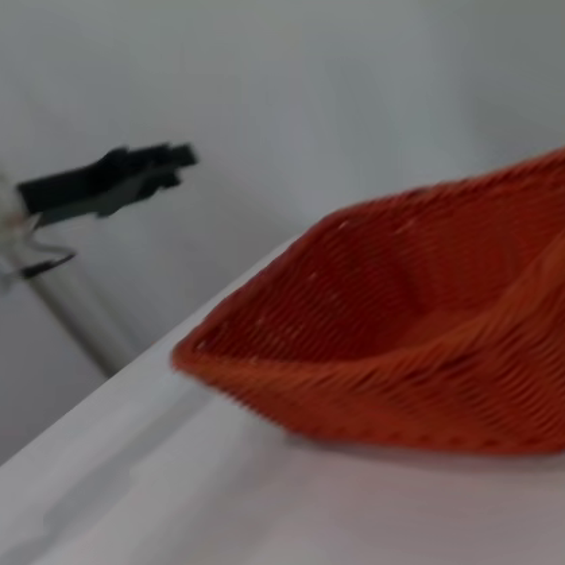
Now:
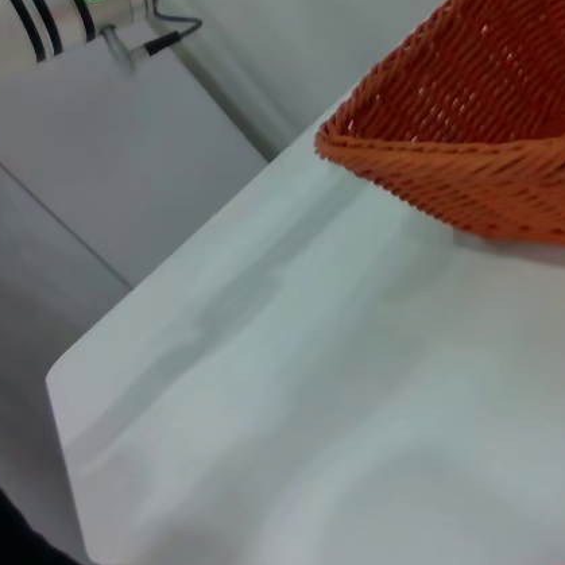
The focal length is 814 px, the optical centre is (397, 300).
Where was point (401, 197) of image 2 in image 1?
[243, 403]
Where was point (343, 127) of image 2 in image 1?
[194, 346]
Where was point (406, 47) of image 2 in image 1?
[249, 287]
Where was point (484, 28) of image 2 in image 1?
[312, 275]
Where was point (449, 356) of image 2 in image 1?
[277, 538]
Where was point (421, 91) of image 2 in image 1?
[260, 320]
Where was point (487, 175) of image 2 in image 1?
[309, 387]
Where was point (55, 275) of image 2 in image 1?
out of view
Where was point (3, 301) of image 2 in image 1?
out of view
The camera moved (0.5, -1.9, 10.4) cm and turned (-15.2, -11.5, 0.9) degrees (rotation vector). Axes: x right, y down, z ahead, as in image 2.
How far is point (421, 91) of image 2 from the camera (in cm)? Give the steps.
In image 1: (260, 320)
Lens distortion: small
Without the rotation = (260, 320) rotated by (15.2, 11.5, -0.9) degrees = (423, 102)
Shift in y = 102 - 91 = 11 px
Pixels from centre = 102 - 300 = -198 px
Depth = (focal length * move down - pixels from centre * move ahead) / shift = (814 * (-1.9) - (-198) * 10.4) / 11 = (-1546.6 - (-2059.2)) / 11 = 512.6 / 11 = 46.6 cm
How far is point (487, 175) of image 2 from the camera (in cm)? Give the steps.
In image 1: (309, 387)
Lens distortion: small
Without the rotation = (309, 387) rotated by (15.2, 11.5, -0.9) degrees = (474, 169)
Shift in x = 474 - 487 = -13 px
Pixels from centre = 474 - 397 = 77 px
Depth = (focal length * move right - pixels from centre * move ahead) / shift = (814 * 0.5 - 77 * 10.4) / (-13) = (407 - 800.8) / (-13) = -393.8 / (-13) = 30.3 cm
